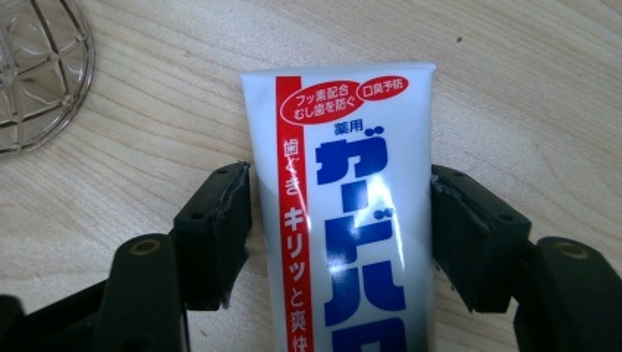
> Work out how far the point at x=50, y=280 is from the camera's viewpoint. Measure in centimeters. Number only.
10.5
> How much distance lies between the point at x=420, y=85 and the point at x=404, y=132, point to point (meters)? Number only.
0.017
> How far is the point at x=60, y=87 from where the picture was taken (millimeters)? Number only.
96
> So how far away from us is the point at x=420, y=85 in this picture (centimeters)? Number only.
9.5
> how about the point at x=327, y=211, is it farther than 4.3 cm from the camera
yes
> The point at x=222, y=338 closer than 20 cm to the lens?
yes
